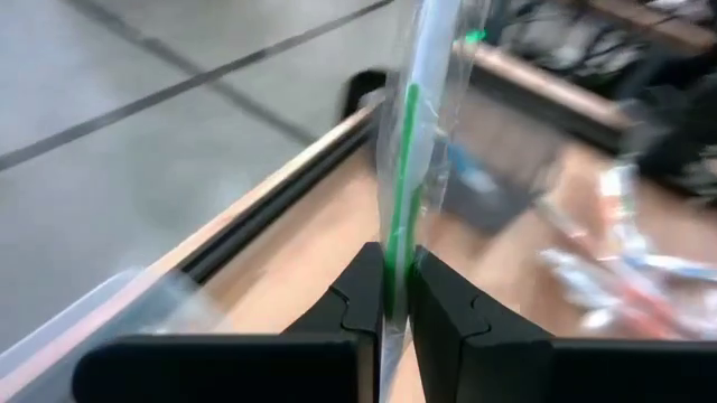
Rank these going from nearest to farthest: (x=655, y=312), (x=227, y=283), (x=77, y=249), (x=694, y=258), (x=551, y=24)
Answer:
1. (x=227, y=283)
2. (x=655, y=312)
3. (x=694, y=258)
4. (x=77, y=249)
5. (x=551, y=24)

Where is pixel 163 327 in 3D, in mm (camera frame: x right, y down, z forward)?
(-139, 86, 253)

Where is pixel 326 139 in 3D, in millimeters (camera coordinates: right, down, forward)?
(-40, -76, 423)

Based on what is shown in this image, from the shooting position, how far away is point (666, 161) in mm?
522

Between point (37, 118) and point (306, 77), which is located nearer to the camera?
point (37, 118)

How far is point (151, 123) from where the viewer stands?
65.28 inches

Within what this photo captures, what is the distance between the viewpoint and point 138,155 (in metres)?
1.517

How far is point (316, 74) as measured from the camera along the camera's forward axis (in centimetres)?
225.2

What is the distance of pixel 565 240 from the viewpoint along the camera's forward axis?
41.3 centimetres

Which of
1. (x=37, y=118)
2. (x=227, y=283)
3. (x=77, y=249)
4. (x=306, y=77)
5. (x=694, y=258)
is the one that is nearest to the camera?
(x=227, y=283)

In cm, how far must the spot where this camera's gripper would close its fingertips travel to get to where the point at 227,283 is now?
22.5

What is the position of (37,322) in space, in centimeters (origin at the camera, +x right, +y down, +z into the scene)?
(-91.8, 33.7, 102.0)

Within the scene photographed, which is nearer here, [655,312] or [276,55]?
[655,312]

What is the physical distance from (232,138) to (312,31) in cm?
135.9

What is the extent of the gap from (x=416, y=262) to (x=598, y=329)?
33.2cm

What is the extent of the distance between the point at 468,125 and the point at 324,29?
8.297ft

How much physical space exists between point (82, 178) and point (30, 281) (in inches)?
17.61

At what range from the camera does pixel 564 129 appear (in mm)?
572

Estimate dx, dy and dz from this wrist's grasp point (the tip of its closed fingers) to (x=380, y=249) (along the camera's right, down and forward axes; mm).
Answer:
(-5, -6, -6)

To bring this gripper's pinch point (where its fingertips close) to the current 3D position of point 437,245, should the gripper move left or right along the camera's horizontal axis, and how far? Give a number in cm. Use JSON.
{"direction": "right", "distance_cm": 6.8}

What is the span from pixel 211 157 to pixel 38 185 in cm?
60.7

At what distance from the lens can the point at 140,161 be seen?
1495mm

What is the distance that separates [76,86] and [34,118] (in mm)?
272

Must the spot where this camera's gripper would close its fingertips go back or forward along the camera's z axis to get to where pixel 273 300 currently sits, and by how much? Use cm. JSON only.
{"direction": "forward", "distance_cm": 18.6}

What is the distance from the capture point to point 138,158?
150.3cm

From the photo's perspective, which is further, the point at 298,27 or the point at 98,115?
the point at 298,27

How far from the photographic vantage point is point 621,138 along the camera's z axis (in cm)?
57.7
